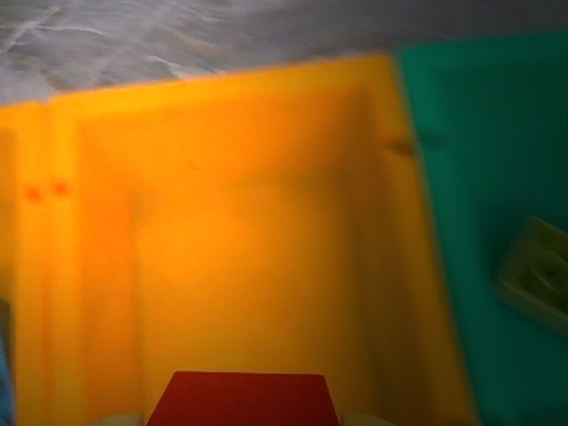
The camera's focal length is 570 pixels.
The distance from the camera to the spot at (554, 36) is 199 mm.
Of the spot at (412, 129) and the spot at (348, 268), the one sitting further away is the spot at (348, 268).
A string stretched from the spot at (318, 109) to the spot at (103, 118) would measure 75 mm.
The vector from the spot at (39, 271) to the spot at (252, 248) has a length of 102 mm.
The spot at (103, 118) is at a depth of 191 mm.
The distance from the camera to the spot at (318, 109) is 206 mm.
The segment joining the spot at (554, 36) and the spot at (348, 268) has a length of 115 mm.
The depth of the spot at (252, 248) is 253 mm.
